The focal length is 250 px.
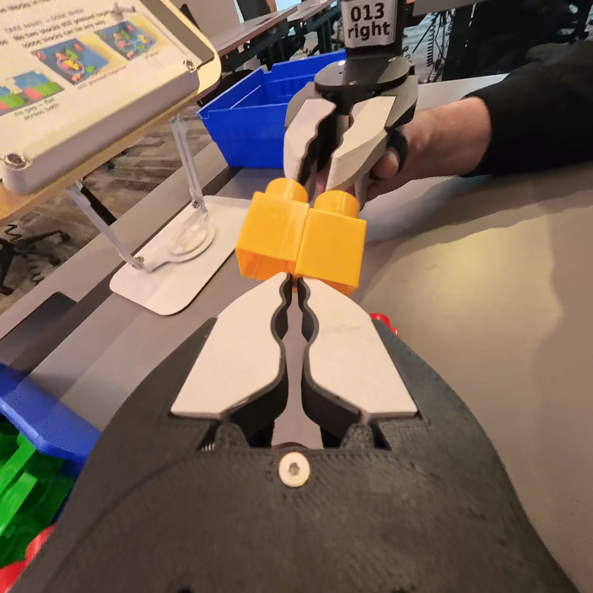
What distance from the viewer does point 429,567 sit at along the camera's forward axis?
38mm

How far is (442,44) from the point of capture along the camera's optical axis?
2411 mm

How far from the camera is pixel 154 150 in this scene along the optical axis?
321.3cm

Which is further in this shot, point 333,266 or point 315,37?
point 315,37

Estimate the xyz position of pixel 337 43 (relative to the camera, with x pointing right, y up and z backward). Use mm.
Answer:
(554, 3422, -3368)

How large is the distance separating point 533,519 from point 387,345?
0.522 feet

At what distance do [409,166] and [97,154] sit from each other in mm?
294

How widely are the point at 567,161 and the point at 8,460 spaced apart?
2.012 ft

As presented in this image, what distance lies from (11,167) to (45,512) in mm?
264

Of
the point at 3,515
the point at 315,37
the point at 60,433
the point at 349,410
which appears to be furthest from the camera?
the point at 315,37

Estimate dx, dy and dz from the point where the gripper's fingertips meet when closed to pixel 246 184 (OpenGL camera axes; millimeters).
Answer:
(-91, 192, -309)

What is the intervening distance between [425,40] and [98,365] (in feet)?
14.062

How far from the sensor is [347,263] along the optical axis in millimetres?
123

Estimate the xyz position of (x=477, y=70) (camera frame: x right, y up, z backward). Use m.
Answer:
(1.204, 1.505, -1.657)

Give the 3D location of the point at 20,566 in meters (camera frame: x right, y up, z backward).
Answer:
(-0.187, -0.183, -0.168)

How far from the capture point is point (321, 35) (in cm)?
306.5

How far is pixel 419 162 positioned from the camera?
25.6cm

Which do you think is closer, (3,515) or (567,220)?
(3,515)

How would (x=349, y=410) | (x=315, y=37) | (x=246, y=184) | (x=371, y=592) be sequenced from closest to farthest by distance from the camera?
1. (x=371, y=592)
2. (x=349, y=410)
3. (x=246, y=184)
4. (x=315, y=37)

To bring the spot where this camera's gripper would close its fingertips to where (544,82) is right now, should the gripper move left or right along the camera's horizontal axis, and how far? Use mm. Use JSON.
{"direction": "right", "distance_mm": 243}

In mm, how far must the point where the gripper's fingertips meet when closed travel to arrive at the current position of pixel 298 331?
114

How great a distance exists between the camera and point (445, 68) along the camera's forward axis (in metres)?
1.281

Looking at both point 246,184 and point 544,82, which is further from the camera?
point 246,184

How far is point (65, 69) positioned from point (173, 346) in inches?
10.70

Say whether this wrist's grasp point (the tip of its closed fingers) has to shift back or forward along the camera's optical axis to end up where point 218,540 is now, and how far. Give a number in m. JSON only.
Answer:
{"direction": "back", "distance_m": 0.102}

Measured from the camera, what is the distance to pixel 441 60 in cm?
228.1

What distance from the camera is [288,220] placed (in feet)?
0.424
